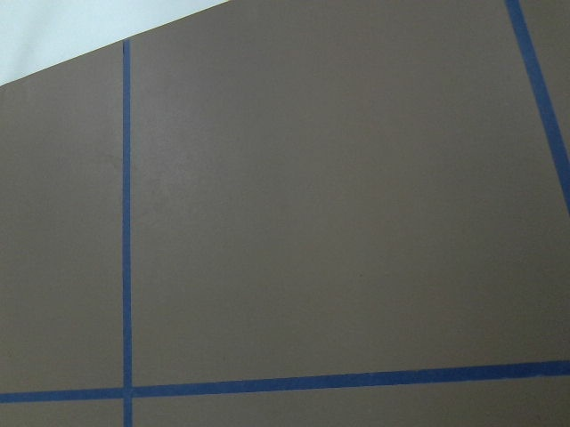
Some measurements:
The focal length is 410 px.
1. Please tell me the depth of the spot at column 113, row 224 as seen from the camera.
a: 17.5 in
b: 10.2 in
a
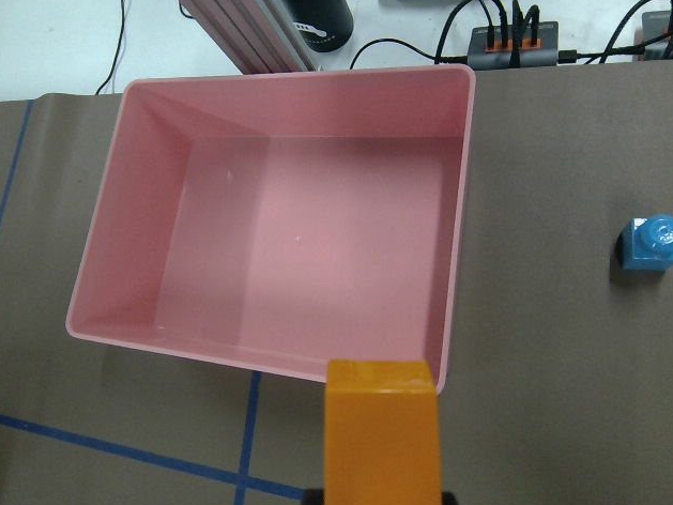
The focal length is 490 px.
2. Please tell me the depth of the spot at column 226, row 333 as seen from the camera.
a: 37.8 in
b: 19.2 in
b
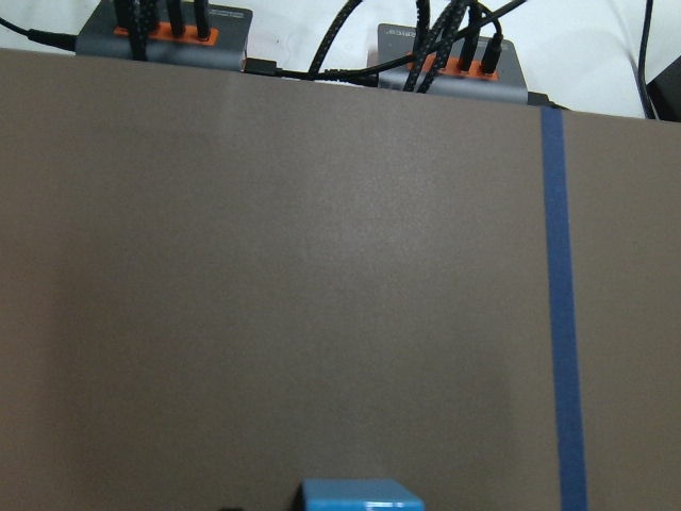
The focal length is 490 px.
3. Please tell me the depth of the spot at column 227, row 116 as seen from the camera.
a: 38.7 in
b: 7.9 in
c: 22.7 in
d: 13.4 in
b
